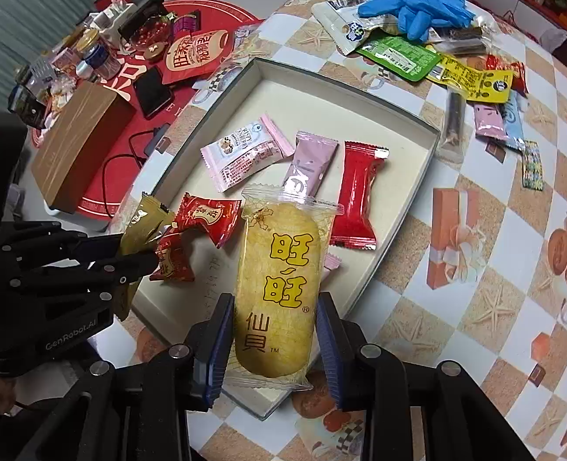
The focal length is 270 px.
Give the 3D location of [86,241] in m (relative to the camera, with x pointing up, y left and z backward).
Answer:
(-0.007, 0.138, -0.153)

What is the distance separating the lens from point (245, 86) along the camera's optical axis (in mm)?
269

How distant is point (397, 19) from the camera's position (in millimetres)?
246

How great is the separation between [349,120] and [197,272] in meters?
0.212

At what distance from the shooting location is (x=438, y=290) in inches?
8.06

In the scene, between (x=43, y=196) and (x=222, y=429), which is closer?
(x=222, y=429)

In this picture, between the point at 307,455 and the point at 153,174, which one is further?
the point at 153,174

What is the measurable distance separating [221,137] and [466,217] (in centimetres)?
26.0

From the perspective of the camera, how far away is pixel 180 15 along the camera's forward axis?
1.827ft

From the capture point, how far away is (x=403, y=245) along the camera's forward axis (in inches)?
8.66

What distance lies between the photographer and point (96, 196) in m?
0.458

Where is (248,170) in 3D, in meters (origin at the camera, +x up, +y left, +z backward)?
(0.055, 0.033, -0.245)

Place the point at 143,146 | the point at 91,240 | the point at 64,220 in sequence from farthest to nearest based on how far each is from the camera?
1. the point at 64,220
2. the point at 143,146
3. the point at 91,240

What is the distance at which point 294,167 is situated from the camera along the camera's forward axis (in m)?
0.234

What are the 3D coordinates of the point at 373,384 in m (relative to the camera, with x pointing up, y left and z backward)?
(-0.042, -0.025, -0.062)

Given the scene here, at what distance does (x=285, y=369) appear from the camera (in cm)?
10.5

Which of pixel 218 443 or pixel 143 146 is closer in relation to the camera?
pixel 218 443

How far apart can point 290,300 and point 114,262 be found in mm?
114

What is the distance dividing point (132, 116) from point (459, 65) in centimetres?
59.7

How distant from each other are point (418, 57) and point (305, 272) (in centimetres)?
30.8

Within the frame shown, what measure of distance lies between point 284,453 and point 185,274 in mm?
204

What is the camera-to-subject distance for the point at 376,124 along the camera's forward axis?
0.244 metres

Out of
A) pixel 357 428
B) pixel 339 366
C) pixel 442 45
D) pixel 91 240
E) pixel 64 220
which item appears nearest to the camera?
pixel 339 366
